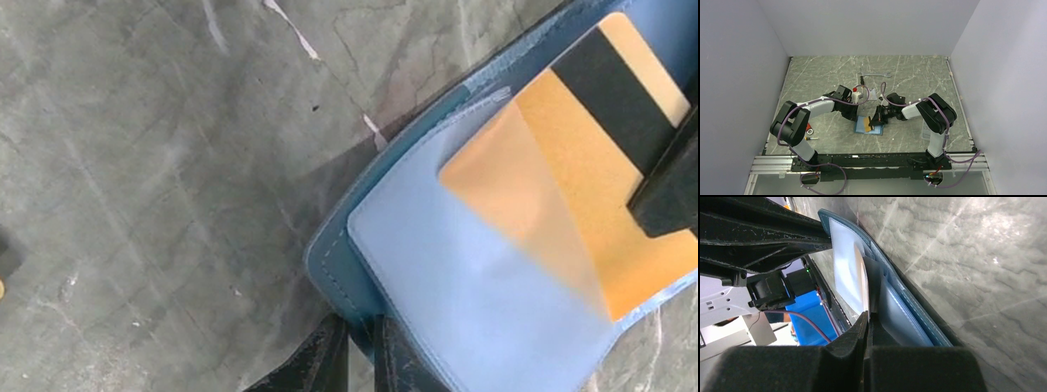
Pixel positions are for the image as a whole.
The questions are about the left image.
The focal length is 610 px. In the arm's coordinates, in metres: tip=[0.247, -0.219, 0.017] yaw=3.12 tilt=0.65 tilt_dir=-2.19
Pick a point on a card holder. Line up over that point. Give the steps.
Card holder: pixel (453, 296)
Where the gripper would land: (349, 314)
Offset right in the image: about 0.025 m
Offset up in the image: about 0.006 m
Image right, in the arm's axes = (cos(yaw), sin(yaw)) = (cos(3.12), sin(3.12)) = (-1.000, 0.022)
Image up, in the arm's axes = (-sin(yaw), cos(yaw)) = (-0.022, -1.000)
Move = offset right * image right + offset up * image up = 0.025 * (-1.000, 0.022) + 0.006 * (-0.022, -1.000) = (-0.025, -0.005) m
Target = tip + move = (0.247, -0.219) + (-0.025, -0.005) = (0.222, -0.224) m
Distance to move = sqrt((-0.025)^2 + (-0.005)^2) = 0.025 m
Lined up before the move (within 0.02 m)? 0.025 >= 0.02, so no
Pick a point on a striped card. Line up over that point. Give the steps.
Striped card: pixel (574, 197)
Where the gripper would land: (349, 314)
Offset right in the image: about 0.058 m
Offset up in the image: about 0.028 m
Image right, in the arm's axes = (cos(yaw), sin(yaw)) = (cos(3.12), sin(3.12)) = (-1.000, 0.022)
Image up, in the arm's axes = (-sin(yaw), cos(yaw)) = (-0.022, -1.000)
Move = offset right * image right + offset up * image up = 0.058 * (-1.000, 0.022) + 0.028 * (-0.022, -1.000) = (-0.059, -0.027) m
Target = tip + move = (0.247, -0.219) + (-0.059, -0.027) = (0.188, -0.246) m
Distance to move = sqrt((-0.059)^2 + (-0.027)^2) = 0.065 m
Lined up before the move (within 0.02 m)? 0.065 >= 0.02, so no
